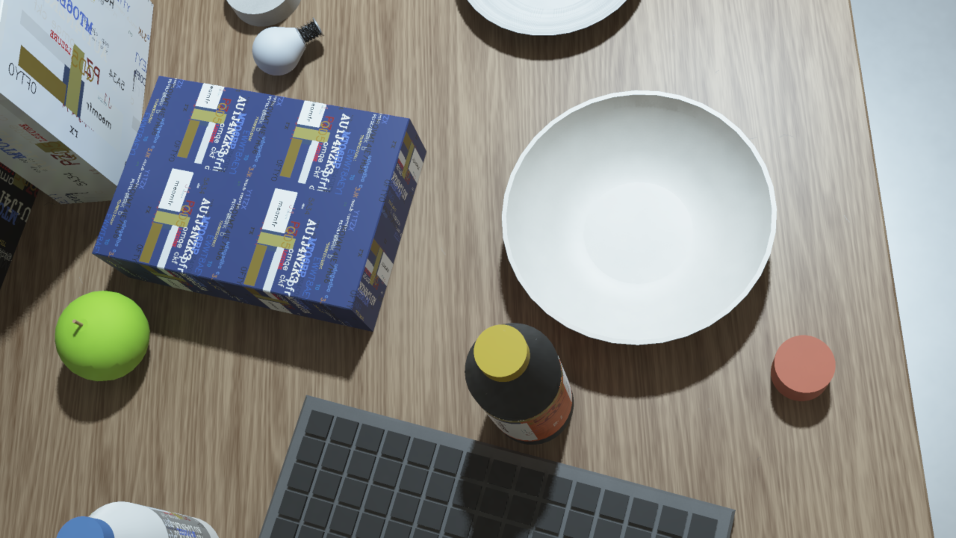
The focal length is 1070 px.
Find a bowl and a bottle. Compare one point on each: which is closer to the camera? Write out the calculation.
Bowl: pixel (638, 217), depth ≈ 76.3 cm
Bottle: pixel (520, 382), depth ≈ 61.2 cm
Compare the depths: 61.2 < 76.3
Answer: bottle
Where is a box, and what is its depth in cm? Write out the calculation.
Location: (264, 200)
Edge pixels: (125, 165), (403, 227)
Size in the image = sqrt((403 - 125)^2 + (227 - 165)^2) = 285 px
True size ≈ 20.9 cm
Distance from the camera = focal length * true size / size in the image = 1070 * 20.9 / 285 = 78.5 cm
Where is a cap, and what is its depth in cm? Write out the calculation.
Location: (802, 368)
Edge pixels: (788, 397), (817, 339)
Size in the image = sqrt((817 - 788)^2 + (397 - 339)^2) = 65 px
True size ≈ 4.2 cm
Distance from the camera = focal length * true size / size in the image = 1070 * 4.2 / 65 = 69.1 cm
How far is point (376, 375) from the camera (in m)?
0.763
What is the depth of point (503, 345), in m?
0.598
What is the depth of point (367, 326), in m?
0.758
